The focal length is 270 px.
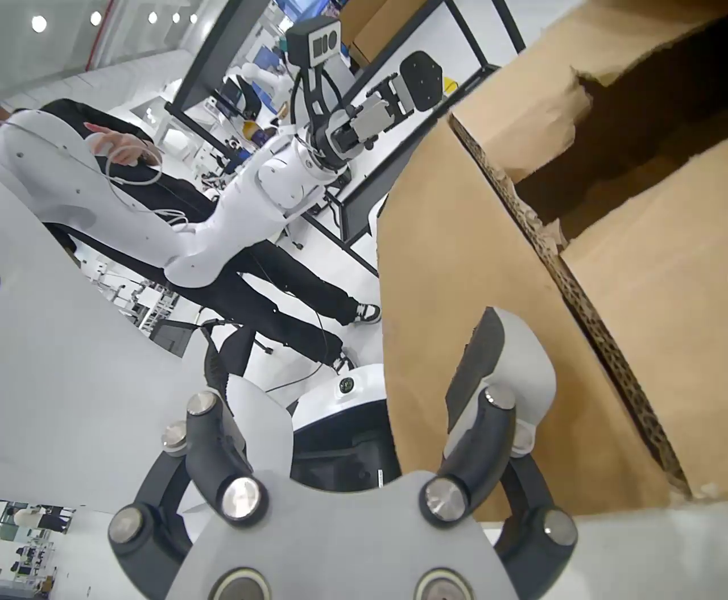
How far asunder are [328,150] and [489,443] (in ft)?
1.23

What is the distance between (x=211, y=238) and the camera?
0.52m

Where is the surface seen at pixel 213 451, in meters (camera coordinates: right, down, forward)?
(-0.036, 0.037, 0.066)

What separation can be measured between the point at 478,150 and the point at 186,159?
14.499 feet

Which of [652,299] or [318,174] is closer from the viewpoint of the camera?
[652,299]

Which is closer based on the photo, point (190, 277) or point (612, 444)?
point (612, 444)

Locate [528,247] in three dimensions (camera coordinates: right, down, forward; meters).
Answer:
(0.082, -0.025, 0.133)

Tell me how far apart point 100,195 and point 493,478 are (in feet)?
1.95

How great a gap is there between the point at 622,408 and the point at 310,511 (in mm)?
100

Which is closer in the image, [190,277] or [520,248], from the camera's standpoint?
[520,248]

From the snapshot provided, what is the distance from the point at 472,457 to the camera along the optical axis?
66mm

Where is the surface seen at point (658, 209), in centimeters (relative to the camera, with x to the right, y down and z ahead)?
(10.9, -3.3, 9.2)

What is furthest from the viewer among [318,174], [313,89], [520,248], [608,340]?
[318,174]

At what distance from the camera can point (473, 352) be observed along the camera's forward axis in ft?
0.31

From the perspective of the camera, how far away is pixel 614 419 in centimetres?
8.5

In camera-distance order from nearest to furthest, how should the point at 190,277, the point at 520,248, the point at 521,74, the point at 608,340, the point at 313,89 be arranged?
the point at 608,340
the point at 520,248
the point at 521,74
the point at 313,89
the point at 190,277

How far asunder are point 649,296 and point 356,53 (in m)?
0.85

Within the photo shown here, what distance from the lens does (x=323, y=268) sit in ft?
5.64

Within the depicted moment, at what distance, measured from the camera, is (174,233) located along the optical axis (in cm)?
52.2

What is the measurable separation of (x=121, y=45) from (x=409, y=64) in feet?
19.80

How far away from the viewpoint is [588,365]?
97 millimetres

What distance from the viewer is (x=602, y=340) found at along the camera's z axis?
0.319ft

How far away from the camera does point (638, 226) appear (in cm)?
9.7
